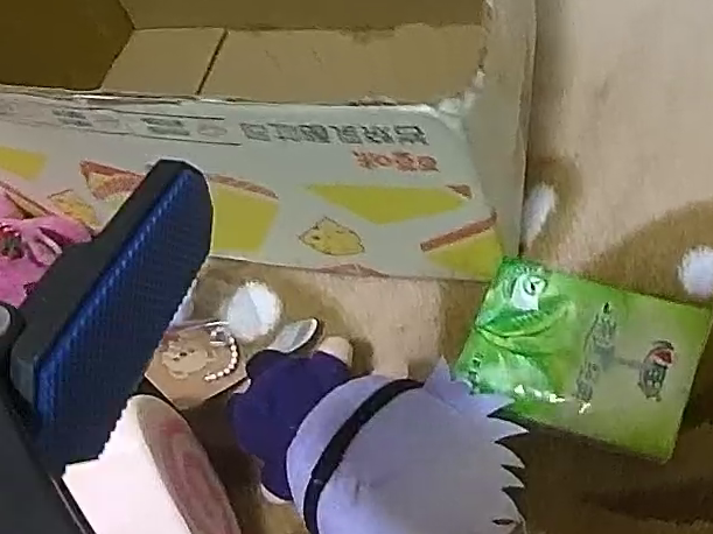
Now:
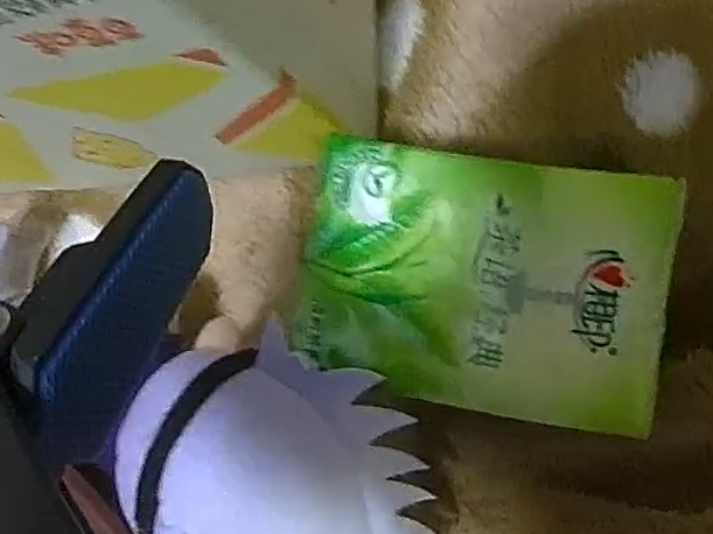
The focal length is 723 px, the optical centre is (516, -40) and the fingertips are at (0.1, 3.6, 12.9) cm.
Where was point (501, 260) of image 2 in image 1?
[602, 339]
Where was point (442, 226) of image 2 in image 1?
[569, 315]
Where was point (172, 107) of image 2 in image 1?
[408, 219]
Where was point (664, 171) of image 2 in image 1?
[703, 306]
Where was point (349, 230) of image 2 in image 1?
[509, 311]
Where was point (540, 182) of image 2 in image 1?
[630, 300]
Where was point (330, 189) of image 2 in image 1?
[500, 286]
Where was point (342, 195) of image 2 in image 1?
[508, 290]
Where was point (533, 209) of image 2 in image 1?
[625, 313]
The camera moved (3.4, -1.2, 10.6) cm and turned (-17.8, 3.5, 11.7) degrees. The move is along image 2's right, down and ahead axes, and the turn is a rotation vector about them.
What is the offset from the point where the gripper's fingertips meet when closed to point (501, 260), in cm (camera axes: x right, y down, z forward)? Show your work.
Same point in image 1: (602, 339)
Lens distortion: too large to triangulate
Estimated depth: about 13.1 cm
Right of the camera: about -0.3 cm
Down from the camera: about 5.8 cm
From the fingertips = (right, down, depth) - fingertips = (-0.3, 5.8, 13.1) - (0.1, 3.6, 12.9) = (-0.4, 2.2, 0.2) cm
Between the fingers? no
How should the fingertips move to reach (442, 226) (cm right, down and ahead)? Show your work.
Same point in image 1: (569, 315)
Lens distortion: too large to triangulate
Estimated depth: about 13.5 cm
Right of the camera: about -1.4 cm
Down from the camera: about 5.3 cm
From the fingertips = (right, down, depth) - fingertips = (-1.4, 5.3, 13.5) - (0.1, 3.6, 12.9) = (-1.5, 1.7, 0.6) cm
Between the fingers? maybe
